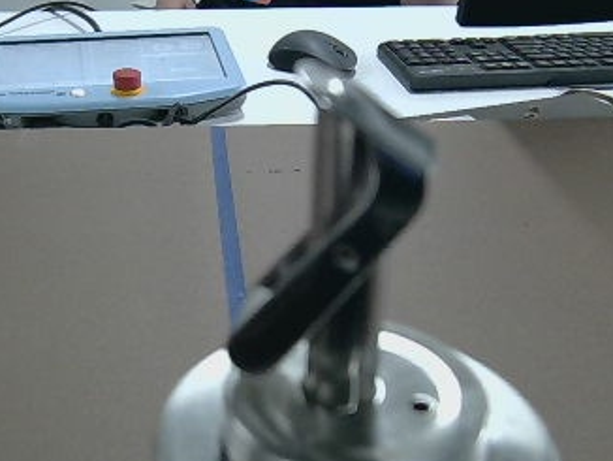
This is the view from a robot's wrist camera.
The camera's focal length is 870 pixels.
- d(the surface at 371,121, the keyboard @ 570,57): 102.7 cm.
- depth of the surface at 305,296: 10.6 cm.
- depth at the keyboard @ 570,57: 106.5 cm.
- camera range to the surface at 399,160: 10.0 cm.
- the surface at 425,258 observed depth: 47.9 cm.
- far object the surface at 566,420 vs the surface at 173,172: The surface at 173,172.
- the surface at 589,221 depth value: 52.9 cm.
